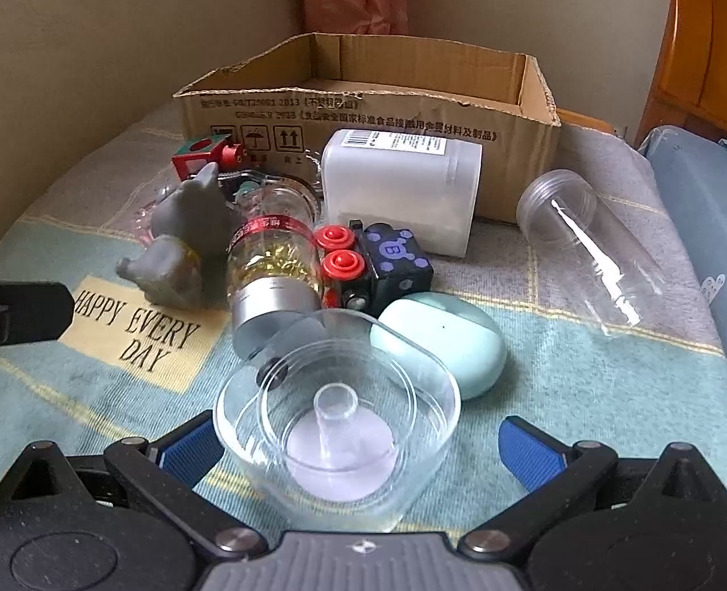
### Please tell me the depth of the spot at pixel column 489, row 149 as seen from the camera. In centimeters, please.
about 22.9 centimeters

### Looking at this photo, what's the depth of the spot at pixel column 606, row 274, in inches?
about 7.8 inches

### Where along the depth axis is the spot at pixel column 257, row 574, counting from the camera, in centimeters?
about 4.6 centimeters

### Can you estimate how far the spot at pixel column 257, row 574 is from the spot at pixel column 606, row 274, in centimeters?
about 21.4 centimeters

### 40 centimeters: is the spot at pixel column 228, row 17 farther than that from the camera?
yes

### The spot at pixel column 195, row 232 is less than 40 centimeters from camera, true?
yes

